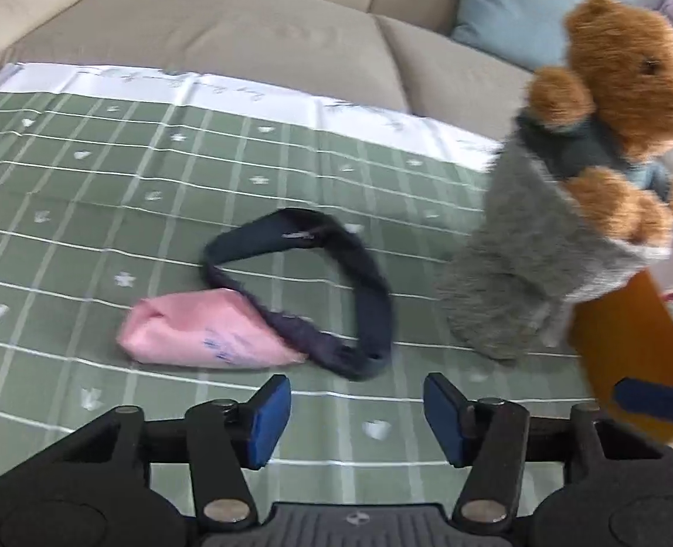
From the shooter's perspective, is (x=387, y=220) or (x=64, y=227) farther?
(x=387, y=220)

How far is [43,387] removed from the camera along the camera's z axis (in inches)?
8.86

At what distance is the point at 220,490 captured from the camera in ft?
0.22

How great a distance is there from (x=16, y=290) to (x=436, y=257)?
0.37 meters

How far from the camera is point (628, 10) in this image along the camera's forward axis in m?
0.21

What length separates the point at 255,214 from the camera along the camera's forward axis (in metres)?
0.38

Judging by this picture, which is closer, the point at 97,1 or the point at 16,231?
the point at 16,231

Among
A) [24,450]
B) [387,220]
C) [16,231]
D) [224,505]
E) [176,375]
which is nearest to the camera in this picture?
[224,505]

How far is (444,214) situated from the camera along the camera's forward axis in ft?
1.53

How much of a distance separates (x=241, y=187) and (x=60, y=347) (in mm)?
223

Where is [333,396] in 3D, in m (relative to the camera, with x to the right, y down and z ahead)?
(-0.002, 0.082, 0.287)

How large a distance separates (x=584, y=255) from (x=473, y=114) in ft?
1.81

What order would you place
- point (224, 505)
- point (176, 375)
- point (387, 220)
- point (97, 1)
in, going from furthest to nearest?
point (97, 1) → point (387, 220) → point (176, 375) → point (224, 505)

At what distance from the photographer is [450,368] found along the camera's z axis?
0.33 meters

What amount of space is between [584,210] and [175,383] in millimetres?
273

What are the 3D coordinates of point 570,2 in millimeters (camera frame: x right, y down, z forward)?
(690, -825, 990)

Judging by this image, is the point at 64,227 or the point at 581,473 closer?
the point at 581,473

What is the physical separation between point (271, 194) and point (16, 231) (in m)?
0.24

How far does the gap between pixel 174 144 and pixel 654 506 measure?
0.46 metres

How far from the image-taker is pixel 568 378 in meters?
0.36

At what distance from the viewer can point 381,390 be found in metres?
0.30

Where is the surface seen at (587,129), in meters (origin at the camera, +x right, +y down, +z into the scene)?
(0.170, -0.099, 0.251)

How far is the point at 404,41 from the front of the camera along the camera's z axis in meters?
0.86
